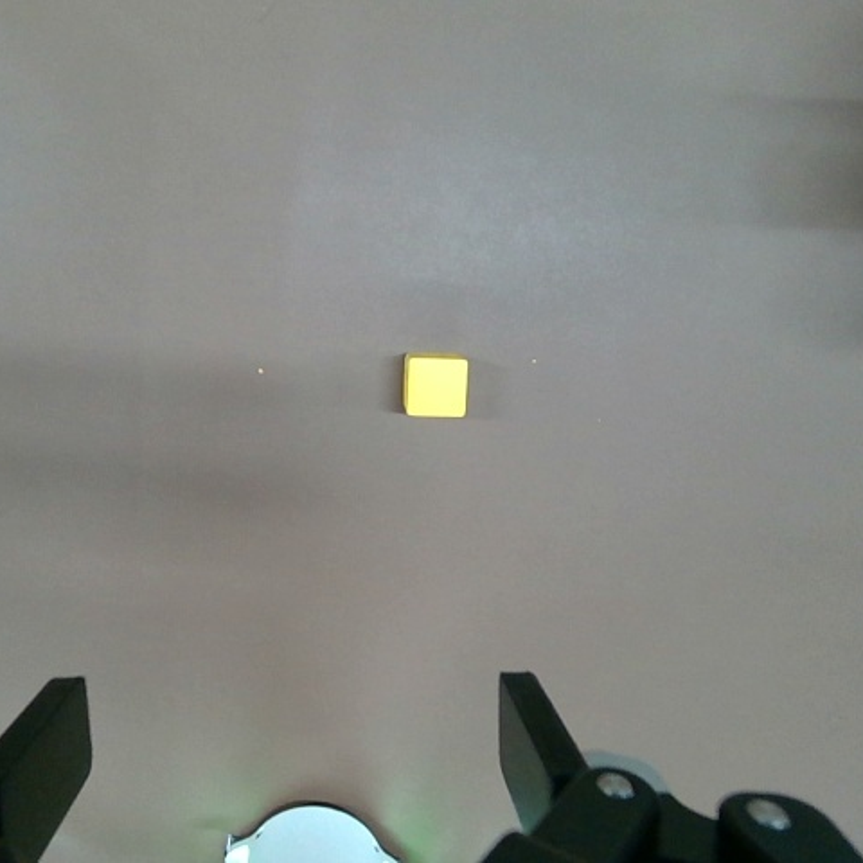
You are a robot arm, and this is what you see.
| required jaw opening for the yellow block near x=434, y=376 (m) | 0.05 |
